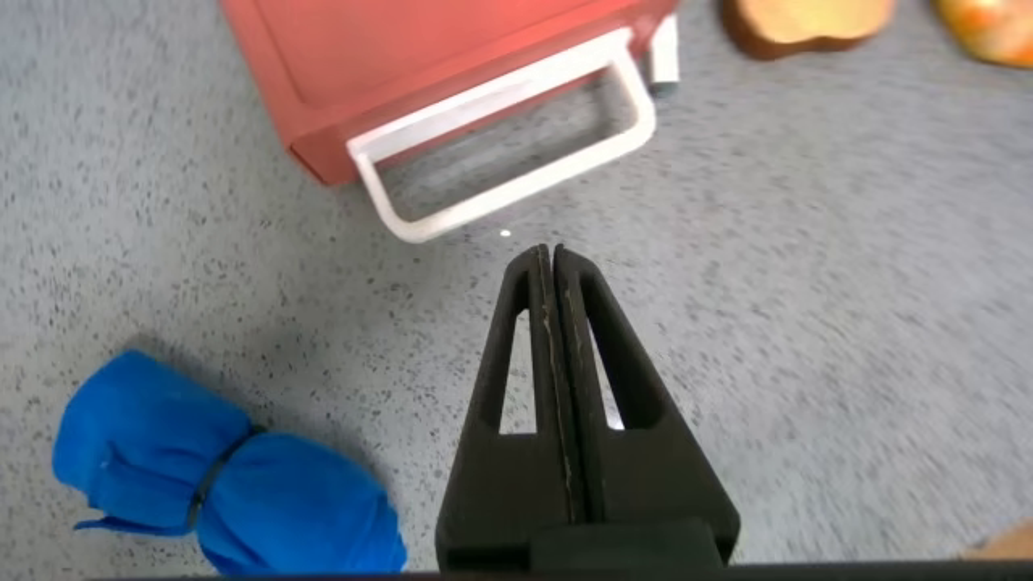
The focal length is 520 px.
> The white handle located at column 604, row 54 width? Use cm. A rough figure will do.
6cm.
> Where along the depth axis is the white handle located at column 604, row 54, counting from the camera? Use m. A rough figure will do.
0.26m.
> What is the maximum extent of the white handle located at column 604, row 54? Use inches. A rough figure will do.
6in.
